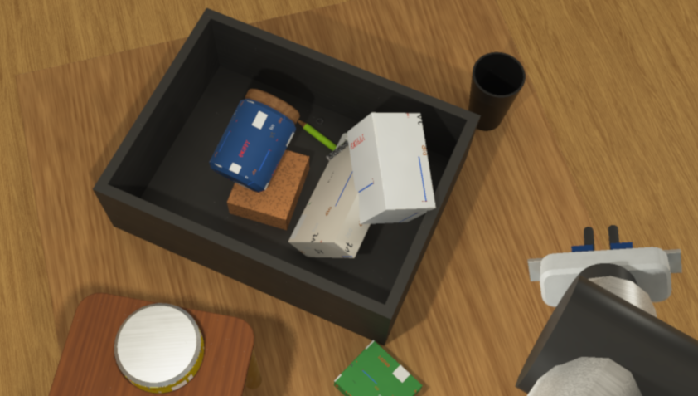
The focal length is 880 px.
From where the picture was taken, the can near <159, 348> is about 86.4 cm away.
From where the picture was taken, the box near <275, 194> is about 117.4 cm away.
From where the picture was taken, the point at <637, 90> is about 210.2 cm away.
From where the picture was taken, the point at <408, 344> is about 113.7 cm away.
From where the picture was taken, the point at <462, 317> is about 115.4 cm away.
From where the picture was taken, the point at <300, 158> is about 119.7 cm away.
